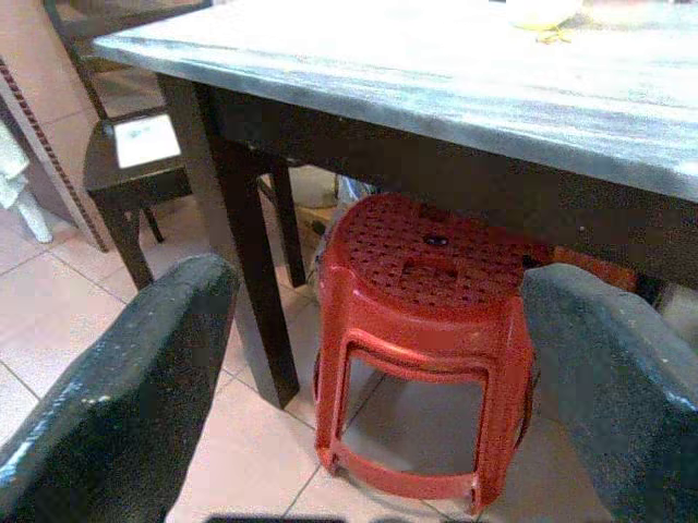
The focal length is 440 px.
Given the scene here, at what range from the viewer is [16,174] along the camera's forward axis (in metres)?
1.165

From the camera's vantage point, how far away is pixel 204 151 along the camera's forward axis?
504 millimetres

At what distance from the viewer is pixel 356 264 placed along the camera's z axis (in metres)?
0.535

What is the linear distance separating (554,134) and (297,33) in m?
0.296

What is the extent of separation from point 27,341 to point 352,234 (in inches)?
36.89

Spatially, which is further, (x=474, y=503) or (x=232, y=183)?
(x=474, y=503)

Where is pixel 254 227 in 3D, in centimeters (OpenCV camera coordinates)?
(-13.4, -3.9, 61.5)

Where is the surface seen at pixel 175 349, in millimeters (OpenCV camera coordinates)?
(-28, 15, 69)

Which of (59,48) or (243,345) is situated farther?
(59,48)

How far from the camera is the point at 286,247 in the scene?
3.503 feet

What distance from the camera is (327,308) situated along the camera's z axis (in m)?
0.559

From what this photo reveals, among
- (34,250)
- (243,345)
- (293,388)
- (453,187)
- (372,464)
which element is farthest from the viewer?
(34,250)

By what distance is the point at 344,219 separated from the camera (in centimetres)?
60.7

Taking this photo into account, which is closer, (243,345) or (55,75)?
(243,345)

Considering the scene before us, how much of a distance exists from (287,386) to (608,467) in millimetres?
860

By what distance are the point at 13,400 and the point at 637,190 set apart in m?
1.168

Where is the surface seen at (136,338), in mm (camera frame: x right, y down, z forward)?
(-32, 12, 65)

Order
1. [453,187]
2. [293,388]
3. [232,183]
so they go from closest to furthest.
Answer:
[453,187], [232,183], [293,388]

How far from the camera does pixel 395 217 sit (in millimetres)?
596

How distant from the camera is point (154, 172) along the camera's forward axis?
828mm

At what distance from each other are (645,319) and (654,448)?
0.064 ft

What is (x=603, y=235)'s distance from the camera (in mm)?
267

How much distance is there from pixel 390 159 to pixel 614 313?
28.5cm
